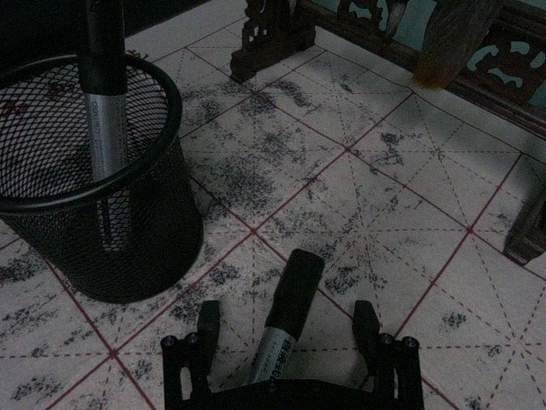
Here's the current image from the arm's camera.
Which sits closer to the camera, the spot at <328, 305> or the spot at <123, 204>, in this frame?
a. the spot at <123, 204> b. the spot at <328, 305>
a
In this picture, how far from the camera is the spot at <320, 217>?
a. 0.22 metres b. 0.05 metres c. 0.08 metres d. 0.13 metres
a
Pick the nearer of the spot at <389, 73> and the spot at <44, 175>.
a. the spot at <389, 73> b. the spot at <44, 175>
b
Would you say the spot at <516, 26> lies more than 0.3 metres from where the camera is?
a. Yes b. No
b
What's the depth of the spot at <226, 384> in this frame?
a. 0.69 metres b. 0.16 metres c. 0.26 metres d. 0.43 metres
b
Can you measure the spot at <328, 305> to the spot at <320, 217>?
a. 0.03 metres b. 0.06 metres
b
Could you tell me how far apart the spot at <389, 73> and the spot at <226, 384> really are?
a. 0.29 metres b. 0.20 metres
a
